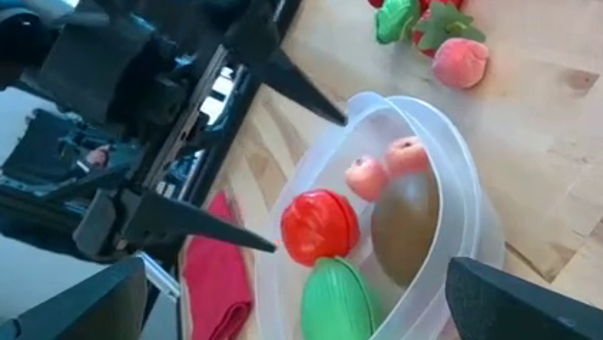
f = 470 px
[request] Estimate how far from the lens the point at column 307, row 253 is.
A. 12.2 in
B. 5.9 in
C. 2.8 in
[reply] A
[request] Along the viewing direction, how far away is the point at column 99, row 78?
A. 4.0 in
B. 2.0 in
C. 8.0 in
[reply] C
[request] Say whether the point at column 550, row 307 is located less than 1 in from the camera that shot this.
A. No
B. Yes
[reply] A
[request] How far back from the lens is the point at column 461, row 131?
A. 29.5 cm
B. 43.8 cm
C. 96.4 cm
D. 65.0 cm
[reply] A
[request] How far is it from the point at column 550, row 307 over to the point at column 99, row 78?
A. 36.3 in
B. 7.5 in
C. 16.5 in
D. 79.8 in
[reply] B
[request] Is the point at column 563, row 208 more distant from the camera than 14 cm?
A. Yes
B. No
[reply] A
